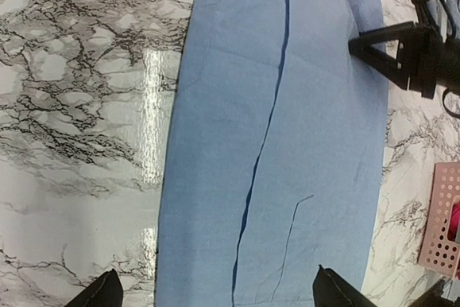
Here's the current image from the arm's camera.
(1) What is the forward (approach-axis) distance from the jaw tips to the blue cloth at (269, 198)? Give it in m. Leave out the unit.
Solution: 0.132
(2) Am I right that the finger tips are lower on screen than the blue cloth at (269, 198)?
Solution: yes
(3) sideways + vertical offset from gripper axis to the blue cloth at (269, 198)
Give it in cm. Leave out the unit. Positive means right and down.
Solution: [4.7, 5.1]
